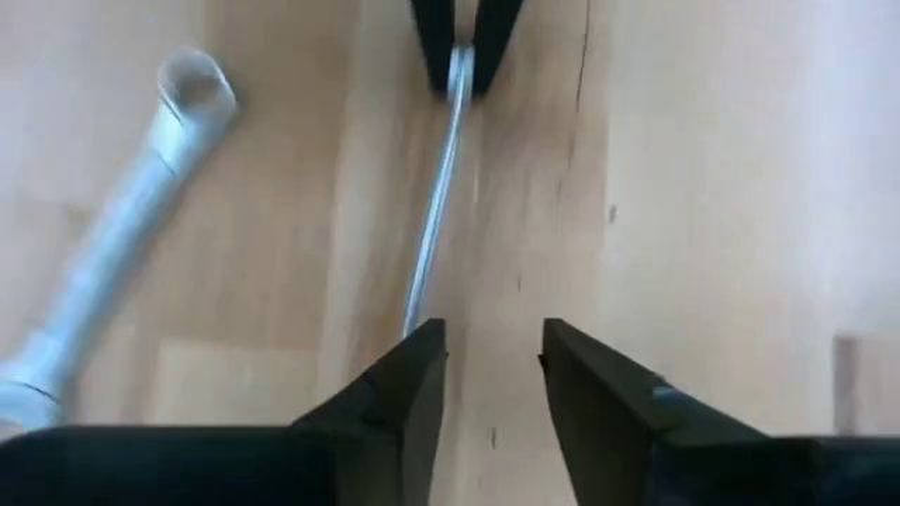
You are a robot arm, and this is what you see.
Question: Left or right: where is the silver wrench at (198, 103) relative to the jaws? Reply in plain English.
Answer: In this image, the silver wrench at (198, 103) sits on the gripper's left.

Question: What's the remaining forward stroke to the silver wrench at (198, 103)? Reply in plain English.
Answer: In the pointing direction, the distance still to close between the jaws and the silver wrench at (198, 103) is 4.3 cm.

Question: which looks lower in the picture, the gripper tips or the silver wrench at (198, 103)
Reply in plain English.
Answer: In the picture, the gripper tips appear lower than the silver wrench at (198, 103).

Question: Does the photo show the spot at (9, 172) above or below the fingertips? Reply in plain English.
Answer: In the photo, the spot at (9, 172) is above the fingertips.

